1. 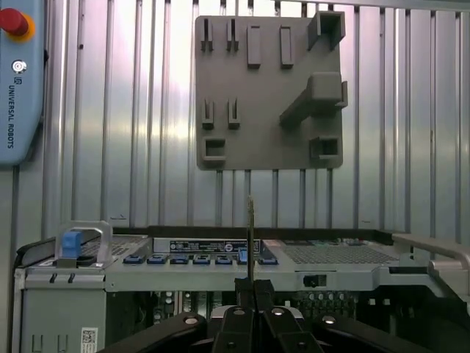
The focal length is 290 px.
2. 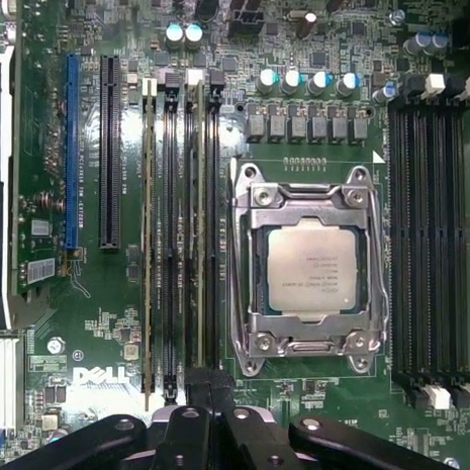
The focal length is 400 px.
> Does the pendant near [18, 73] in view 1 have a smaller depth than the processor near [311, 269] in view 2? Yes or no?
No
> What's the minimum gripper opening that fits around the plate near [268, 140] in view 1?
201 millimetres
